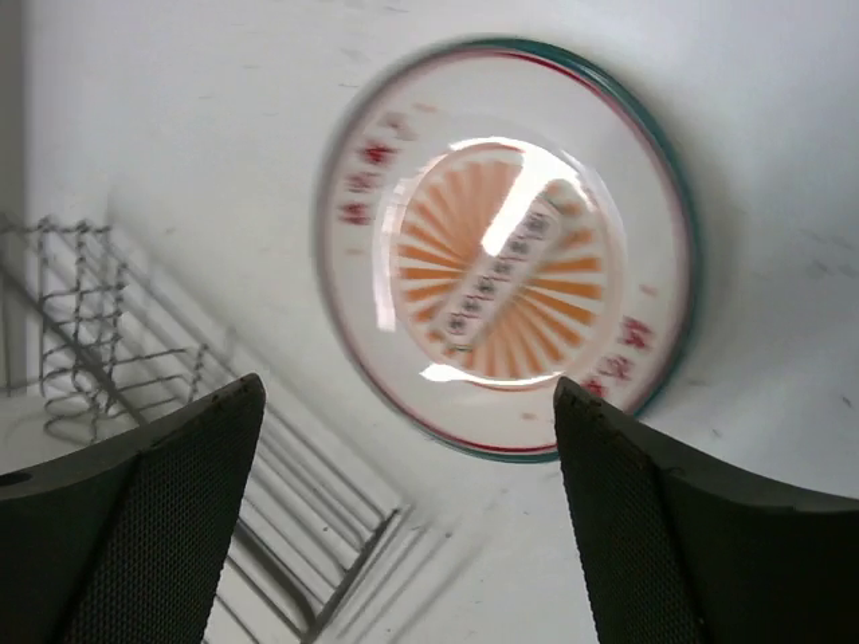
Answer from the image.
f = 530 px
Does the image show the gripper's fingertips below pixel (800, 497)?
No.
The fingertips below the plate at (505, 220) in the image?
Yes.
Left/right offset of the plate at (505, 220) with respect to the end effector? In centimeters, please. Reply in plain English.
The sideways correction needed to align the end effector with the plate at (505, 220) is 4.2cm to the right.
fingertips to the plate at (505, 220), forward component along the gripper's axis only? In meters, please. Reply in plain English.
Ignoring sideways offset, the plate at (505, 220) is ahead of the fingertips along the gripper's axis by 0.118m.
